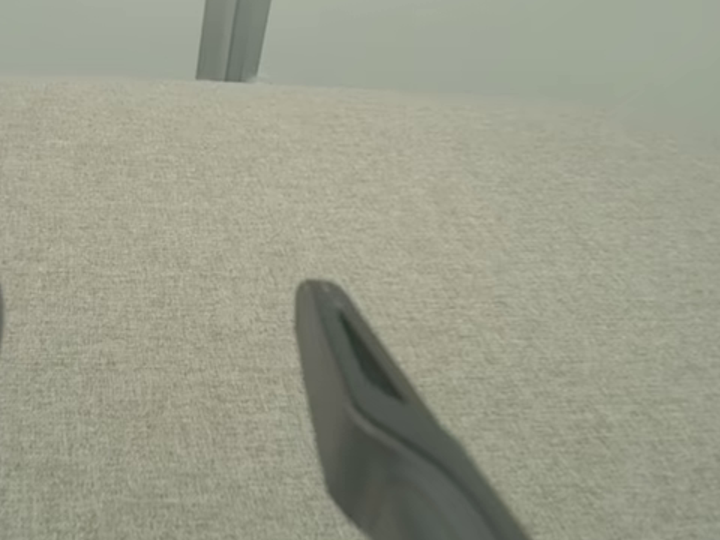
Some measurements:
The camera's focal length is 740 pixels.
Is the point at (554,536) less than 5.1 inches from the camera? no
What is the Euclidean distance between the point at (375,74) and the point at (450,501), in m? 0.803
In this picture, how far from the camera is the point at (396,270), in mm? 306
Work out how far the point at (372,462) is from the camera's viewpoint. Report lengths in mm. 83
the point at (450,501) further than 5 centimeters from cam yes
